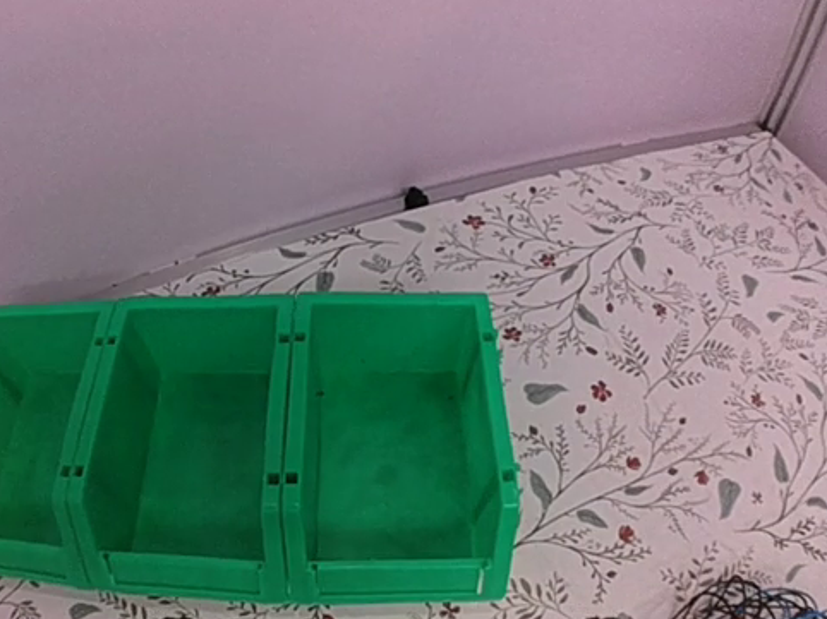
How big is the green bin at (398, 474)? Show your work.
Actual size: about 18.2 cm
Edge pixels: (400, 295), (400, 600)
Size in the image = 600 - 295 = 305 px
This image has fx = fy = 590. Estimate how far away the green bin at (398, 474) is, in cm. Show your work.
Depth = focal length * actual size / size in the image = 590 * 18.2 / 305 = 35.2 cm
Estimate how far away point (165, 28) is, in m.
0.336
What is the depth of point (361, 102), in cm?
45.3
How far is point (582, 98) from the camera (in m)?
0.540
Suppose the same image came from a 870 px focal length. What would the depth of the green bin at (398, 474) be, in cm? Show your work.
Depth = focal length * actual size / size in the image = 870 * 18.2 / 305 = 51.9 cm
